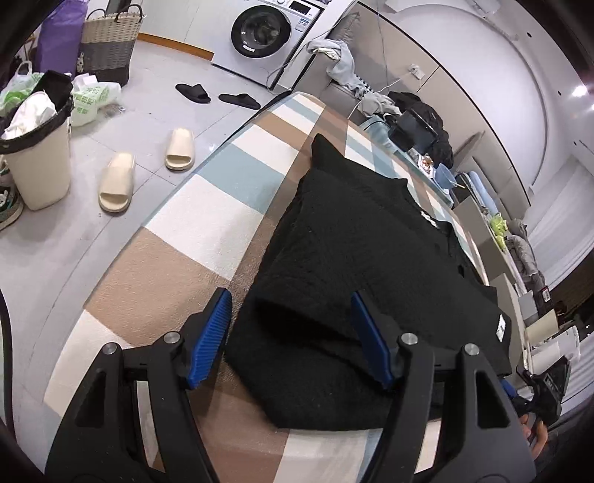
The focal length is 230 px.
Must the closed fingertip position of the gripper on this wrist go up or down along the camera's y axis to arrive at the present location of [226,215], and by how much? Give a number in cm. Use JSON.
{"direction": "up", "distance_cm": 5.1}

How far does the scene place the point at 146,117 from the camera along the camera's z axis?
3.096 ft

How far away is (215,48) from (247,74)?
0.476m

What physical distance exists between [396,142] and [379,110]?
0.527 m

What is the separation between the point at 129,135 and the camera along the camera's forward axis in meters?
0.831

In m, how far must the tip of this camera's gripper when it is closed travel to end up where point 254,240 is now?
0.072

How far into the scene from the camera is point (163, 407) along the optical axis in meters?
0.042

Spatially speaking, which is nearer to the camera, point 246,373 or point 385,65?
point 246,373

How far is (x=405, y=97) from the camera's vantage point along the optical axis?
176.9cm

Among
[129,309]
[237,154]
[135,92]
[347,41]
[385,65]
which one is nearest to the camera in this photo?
[129,309]

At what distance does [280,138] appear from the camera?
0.315m

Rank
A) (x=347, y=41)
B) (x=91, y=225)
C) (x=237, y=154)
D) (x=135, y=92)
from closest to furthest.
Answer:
(x=237, y=154), (x=91, y=225), (x=135, y=92), (x=347, y=41)

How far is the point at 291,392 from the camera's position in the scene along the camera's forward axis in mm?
116

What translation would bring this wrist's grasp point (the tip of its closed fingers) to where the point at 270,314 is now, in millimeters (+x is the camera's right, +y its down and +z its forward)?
(-12, 16, 9)

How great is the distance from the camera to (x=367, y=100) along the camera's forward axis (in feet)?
5.135

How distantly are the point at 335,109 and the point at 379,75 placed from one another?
940 millimetres

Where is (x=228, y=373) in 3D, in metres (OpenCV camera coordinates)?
(-0.038, 0.087, 0.121)

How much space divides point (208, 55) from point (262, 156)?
2420 mm

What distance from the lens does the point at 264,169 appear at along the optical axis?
0.251 metres

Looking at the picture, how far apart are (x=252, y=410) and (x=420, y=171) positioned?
58.86 inches

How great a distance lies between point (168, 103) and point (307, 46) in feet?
4.136

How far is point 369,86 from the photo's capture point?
1.768 m

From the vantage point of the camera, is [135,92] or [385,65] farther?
[385,65]

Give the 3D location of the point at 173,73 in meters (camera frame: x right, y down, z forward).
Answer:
(-0.937, -1.308, 1.345)

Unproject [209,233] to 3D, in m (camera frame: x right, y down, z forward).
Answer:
(-0.062, -0.001, 0.172)

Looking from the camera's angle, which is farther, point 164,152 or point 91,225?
point 164,152

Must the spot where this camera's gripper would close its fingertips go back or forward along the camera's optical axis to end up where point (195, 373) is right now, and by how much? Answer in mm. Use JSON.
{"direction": "back", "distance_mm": 69}
